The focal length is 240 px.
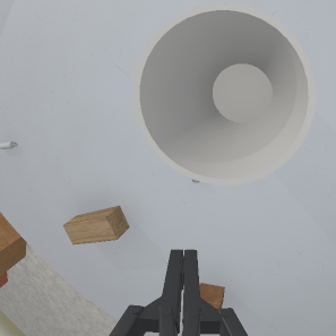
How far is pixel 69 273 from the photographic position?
35.4cm

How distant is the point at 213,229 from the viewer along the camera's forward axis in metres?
0.226

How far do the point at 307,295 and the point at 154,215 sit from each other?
191 millimetres

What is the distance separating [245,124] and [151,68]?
9.8 centimetres

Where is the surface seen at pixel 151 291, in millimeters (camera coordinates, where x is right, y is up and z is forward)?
(-25, -159, 290)

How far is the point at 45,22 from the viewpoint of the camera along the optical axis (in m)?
0.231

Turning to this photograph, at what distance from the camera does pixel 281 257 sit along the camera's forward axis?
8.20 inches

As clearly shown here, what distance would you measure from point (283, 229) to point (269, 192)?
0.128ft

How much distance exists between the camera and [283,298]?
22.2cm

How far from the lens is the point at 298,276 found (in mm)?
207

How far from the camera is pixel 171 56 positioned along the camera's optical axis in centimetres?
11.0

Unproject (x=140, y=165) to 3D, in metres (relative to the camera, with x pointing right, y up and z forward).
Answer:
(-0.026, 0.002, 0.235)

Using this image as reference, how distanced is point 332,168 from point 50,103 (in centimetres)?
29.8

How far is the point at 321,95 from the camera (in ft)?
0.507
